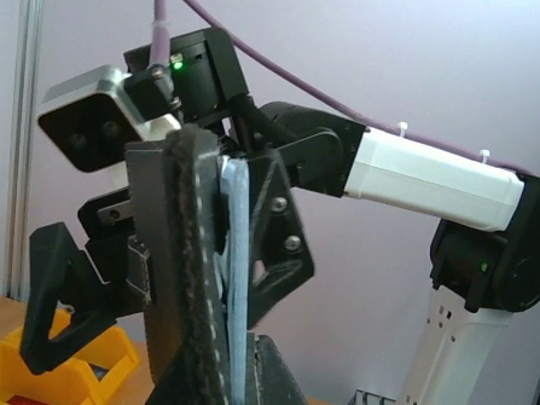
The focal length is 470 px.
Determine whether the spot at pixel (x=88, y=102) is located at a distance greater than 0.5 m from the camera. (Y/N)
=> N.
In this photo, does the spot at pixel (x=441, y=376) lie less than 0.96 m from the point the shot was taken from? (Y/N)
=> Y.
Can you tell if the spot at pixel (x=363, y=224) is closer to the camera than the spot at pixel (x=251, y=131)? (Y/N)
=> N.
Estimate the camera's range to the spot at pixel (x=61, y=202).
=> 0.902 m.
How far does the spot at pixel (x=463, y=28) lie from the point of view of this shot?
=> 0.724 m.
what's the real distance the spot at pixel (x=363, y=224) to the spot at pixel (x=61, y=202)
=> 0.577 m.
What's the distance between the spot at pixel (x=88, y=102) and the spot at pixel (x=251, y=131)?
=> 0.135 m.
